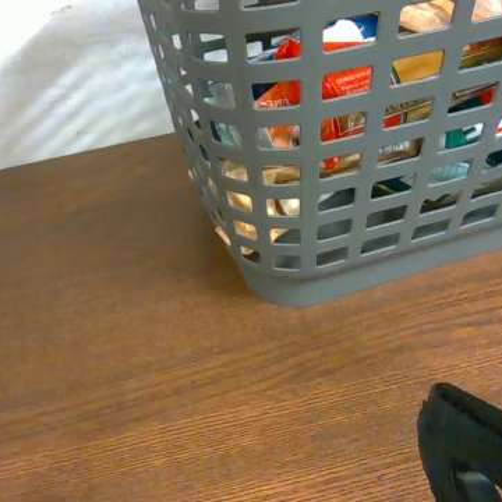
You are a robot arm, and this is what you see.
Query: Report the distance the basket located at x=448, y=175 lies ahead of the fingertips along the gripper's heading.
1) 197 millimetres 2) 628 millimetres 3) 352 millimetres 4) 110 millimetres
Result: 1
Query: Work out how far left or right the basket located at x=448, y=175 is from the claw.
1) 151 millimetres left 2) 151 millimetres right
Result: 2
